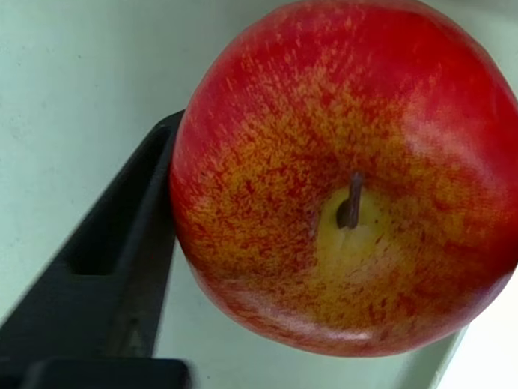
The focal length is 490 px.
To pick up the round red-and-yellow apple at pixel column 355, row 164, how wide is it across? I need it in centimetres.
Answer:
6.3 centimetres
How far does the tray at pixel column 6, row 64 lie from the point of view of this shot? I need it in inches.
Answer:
5.8 inches
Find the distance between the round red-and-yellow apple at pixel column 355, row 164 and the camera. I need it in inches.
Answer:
3.1 inches
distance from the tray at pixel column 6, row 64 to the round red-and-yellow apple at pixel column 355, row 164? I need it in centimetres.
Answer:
12.4 centimetres
